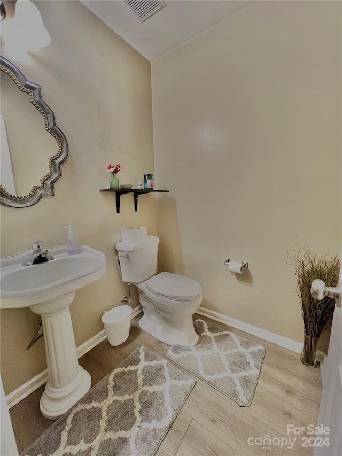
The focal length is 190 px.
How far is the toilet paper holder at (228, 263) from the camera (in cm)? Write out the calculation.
Edge pixels: (223, 262), (248, 267)
True size ≈ 21.5 cm
Size in pixels = √((248 - 223)² + (267 - 262)²) = 25 px
Distance from the camera = focal length · true size / size in pixels = 190 · 21.5 / 25 = 163.4 cm
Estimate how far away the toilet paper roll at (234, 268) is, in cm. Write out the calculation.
Edge pixels: (227, 267), (241, 267)
True size ≈ 11.6 cm
Size in pixels = 241 - 227 = 14 px
Distance from the camera = focal length · true size / size in pixels = 190 · 11.6 / 14 = 157.4 cm
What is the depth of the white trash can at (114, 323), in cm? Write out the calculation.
Edge pixels: (116, 306), (116, 346)
True size ≈ 31.9 cm
Size in pixels = 346 - 306 = 40 px
Distance from the camera = focal length · true size / size in pixels = 190 · 31.9 / 40 = 151.5 cm
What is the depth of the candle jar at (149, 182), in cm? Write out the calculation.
Edge pixels: (148, 174), (148, 189)
True size ≈ 14.1 cm
Size in pixels = 189 - 174 = 15 px
Distance from the camera = focal length · true size / size in pixels = 190 · 14.1 / 15 = 178.6 cm
